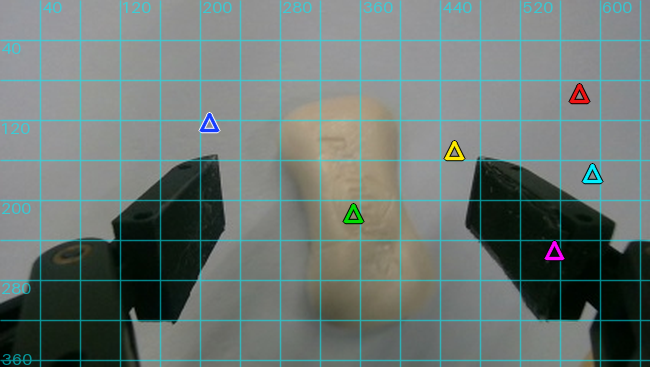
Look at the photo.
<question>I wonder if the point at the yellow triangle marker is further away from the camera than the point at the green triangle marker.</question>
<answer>Yes.</answer>
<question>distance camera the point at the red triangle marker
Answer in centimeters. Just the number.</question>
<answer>17.4</answer>
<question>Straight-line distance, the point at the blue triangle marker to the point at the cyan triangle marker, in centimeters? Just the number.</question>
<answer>19.1</answer>
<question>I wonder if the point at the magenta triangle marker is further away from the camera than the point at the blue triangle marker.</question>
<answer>No.</answer>
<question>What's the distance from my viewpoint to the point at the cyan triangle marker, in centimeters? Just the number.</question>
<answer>16.7</answer>
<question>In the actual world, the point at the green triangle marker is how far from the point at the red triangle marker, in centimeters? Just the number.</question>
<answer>14.6</answer>
